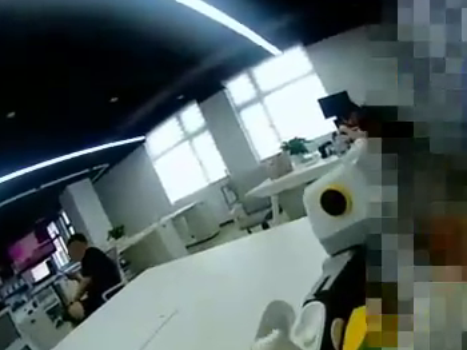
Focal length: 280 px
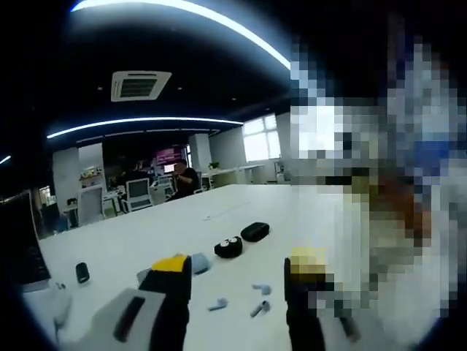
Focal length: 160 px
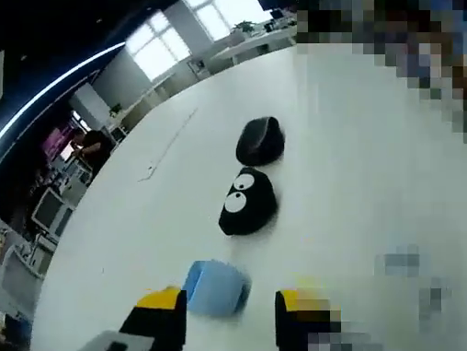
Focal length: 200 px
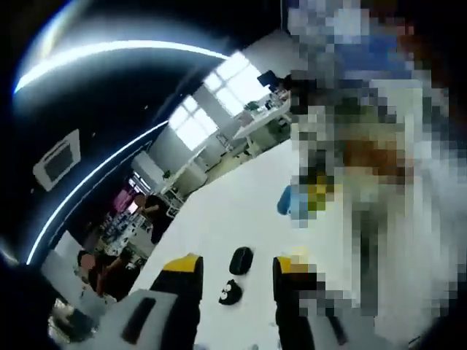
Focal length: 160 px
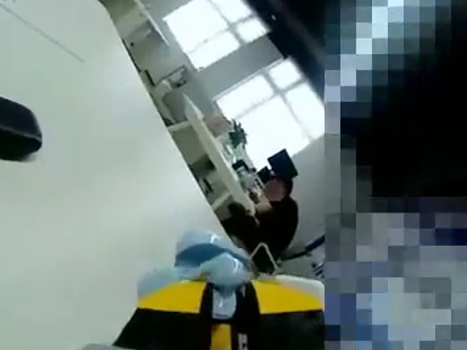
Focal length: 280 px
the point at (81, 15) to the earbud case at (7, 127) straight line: 2.1 feet
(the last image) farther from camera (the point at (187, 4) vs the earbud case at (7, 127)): The point at (187, 4)
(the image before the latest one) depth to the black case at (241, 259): 1.3 feet
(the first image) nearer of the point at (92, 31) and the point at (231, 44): The point at (92, 31)
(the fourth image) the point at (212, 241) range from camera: 2.0 feet
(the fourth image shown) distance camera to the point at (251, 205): 2.1 feet
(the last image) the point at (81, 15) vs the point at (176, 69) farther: The point at (176, 69)
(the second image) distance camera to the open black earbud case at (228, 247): 1.1 feet
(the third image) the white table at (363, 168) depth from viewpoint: 0.6 feet
